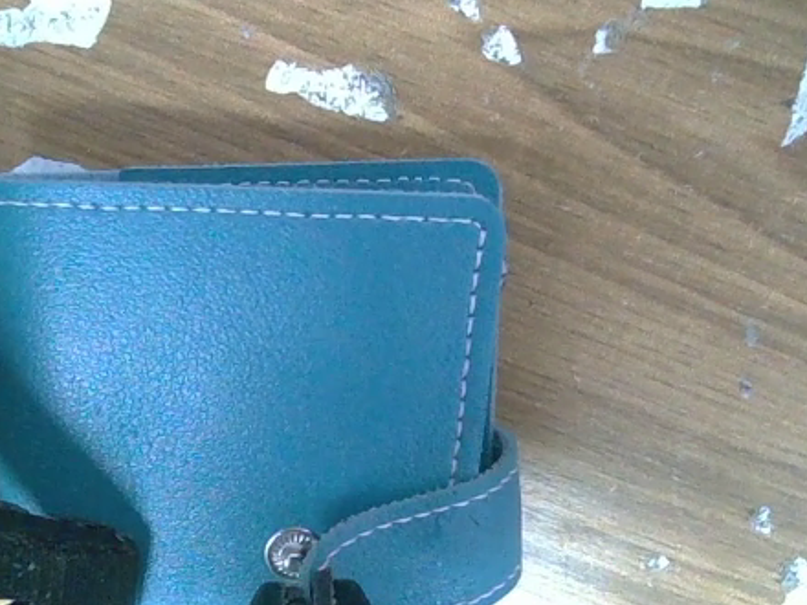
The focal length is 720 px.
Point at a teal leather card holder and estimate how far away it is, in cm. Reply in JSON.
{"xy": [241, 356], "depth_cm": 9.8}
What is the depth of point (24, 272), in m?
0.097
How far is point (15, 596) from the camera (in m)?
0.093
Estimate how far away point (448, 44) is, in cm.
10.6
